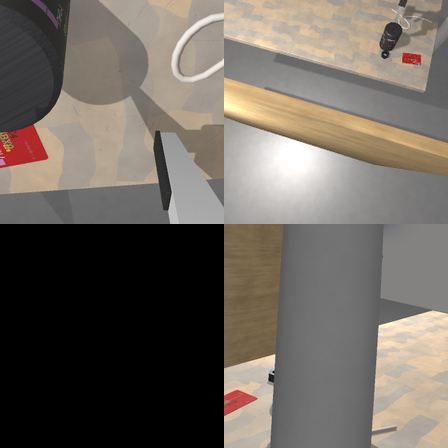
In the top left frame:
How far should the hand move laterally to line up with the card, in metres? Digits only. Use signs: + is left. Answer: 0.067
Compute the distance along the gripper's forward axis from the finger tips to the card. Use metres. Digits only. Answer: 0.159
